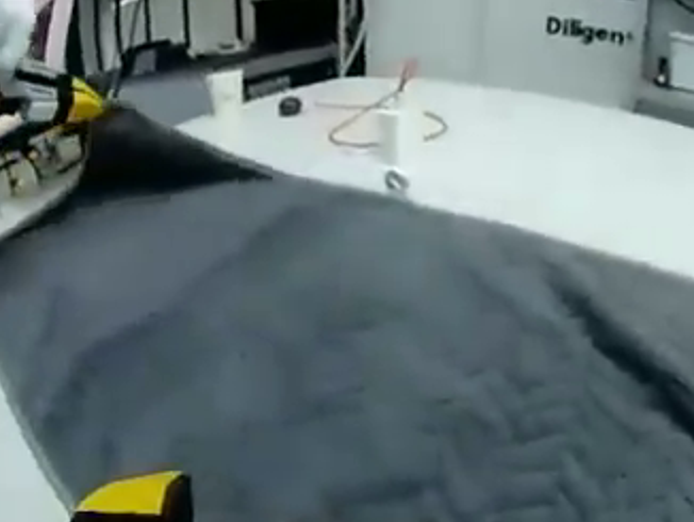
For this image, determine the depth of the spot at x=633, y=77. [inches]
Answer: 75.9 in
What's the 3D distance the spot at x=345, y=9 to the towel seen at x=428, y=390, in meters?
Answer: 2.759 m
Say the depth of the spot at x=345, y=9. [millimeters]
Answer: 2455 mm
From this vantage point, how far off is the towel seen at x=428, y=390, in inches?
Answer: 8.0 in
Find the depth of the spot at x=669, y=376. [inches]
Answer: 6.9 in
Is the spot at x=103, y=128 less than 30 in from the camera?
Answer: Yes
